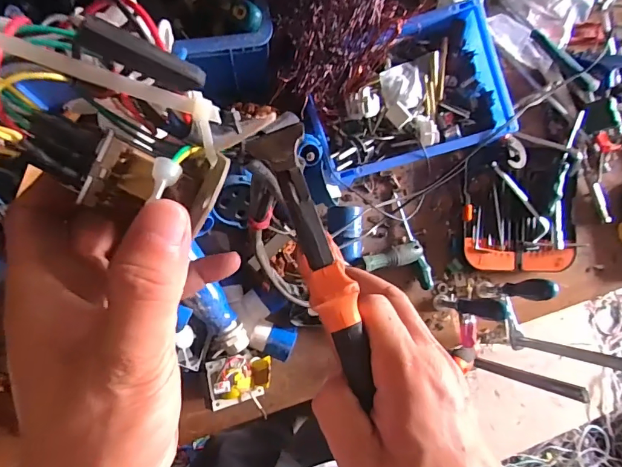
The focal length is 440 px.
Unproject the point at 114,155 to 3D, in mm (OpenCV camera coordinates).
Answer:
(-67, -26, 156)

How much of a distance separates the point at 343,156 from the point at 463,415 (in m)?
0.519

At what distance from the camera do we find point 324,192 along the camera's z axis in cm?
67.5

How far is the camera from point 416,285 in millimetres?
748

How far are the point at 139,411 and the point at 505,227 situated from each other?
74.1 cm

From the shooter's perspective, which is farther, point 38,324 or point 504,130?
point 504,130

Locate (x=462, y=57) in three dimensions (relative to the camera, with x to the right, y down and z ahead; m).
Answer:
(0.249, -0.284, 0.732)

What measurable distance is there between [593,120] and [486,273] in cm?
34.4

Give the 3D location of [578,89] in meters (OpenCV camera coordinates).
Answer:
(0.477, -0.252, 0.780)

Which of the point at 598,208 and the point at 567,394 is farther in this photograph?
the point at 598,208

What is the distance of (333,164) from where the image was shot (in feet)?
2.211

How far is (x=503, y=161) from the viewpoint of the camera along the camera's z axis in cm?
75.8

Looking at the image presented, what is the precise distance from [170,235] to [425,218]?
2.240 ft

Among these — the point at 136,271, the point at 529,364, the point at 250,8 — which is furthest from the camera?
the point at 529,364

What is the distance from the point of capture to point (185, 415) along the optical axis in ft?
2.252

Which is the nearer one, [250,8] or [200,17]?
[250,8]

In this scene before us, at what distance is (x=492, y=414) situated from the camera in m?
1.448

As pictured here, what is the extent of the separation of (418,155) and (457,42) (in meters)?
0.204

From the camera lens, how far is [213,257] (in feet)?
0.743

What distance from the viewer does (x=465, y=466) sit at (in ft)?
0.579

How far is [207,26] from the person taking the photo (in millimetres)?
729

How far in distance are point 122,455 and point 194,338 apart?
517mm

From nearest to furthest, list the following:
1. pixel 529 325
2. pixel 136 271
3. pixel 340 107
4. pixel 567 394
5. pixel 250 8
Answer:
1. pixel 136 271
2. pixel 567 394
3. pixel 250 8
4. pixel 340 107
5. pixel 529 325
